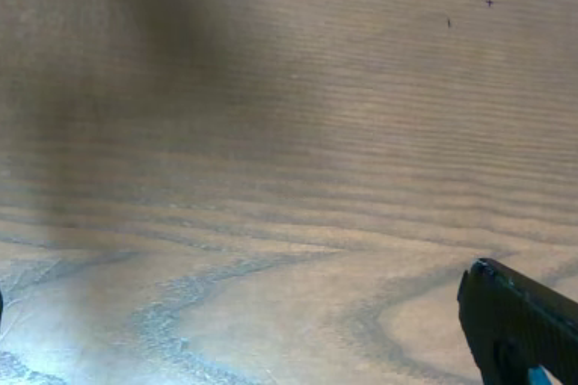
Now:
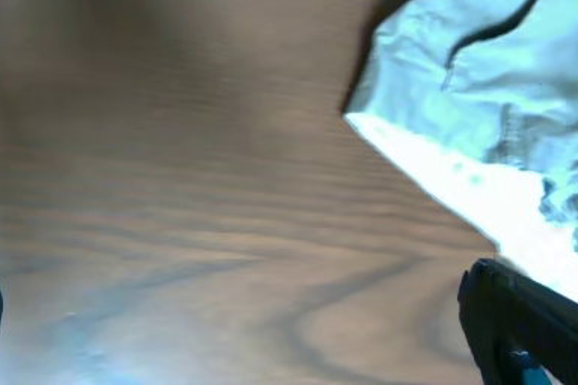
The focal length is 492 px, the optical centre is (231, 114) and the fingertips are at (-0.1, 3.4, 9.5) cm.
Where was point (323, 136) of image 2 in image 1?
[398, 128]
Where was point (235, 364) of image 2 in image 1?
[317, 357]
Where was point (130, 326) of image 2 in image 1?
[214, 316]
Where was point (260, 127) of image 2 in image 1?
[331, 121]
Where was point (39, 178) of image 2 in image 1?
[123, 173]
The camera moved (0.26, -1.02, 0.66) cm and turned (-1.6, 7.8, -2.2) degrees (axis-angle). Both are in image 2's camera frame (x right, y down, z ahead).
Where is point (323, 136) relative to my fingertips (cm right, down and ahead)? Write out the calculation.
In image 1: (398, 128)
Lens distortion: small
Without the rotation = (398, 128) rotated by (1.6, -7.8, 2.2) degrees = (326, 119)
Shift in y = 119 - 136 = -17 px
Pixels from centre = 119 - 114 = 5 px
Depth = (focal length * move down - pixels from centre * move ahead) / shift = (492 * (-1.02) - 5 * 0.66) / (-17) = (-501.84 - 3.3) / (-17) = -505.14 / (-17) = 29.7 cm
Right of the camera = (x - centre x) * depth / focal length = (323 - 231) * 29.7 / 492 = 5.6 cm
Down from the camera = (y - centre y) * depth / focal length = (136 - 114) * 29.7 / 492 = 1.3 cm
From the fingertips = (right, down, depth) - fingertips = (5.6, 1.3, 29.7) - (-0.1, 3.4, 9.5) = (5.7, -2.1, 20.2) cm
Between the fingers? no
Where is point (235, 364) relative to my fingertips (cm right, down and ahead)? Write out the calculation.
In image 1: (317, 357)
Lens distortion: small
Without the rotation = (317, 357) rotated by (1.6, -7.8, 2.2) degrees = (240, 339)
Shift in y = 339 - 364 = -25 px
Pixels from centre = 339 - 114 = 225 px
Depth = (focal length * move down - pixels from centre * move ahead) / shift = (492 * (-1.02) - 225 * 0.66) / (-25) = (-501.84 - 148.5) / (-25) = -650.34 / (-25) = 26.0 cm
Right of the camera = (x - centre x) * depth / focal length = (235 - 231) * 26.0 / 492 = 0.2 cm
Down from the camera = (y - centre y) * depth / focal length = (364 - 114) * 26.0 / 492 = 13.2 cm
From the fingertips = (right, down, depth) - fingertips = (0.2, 13.2, 26.0) - (-0.1, 3.4, 9.5) = (0.3, 9.8, 16.5) cm
Between the fingers? no
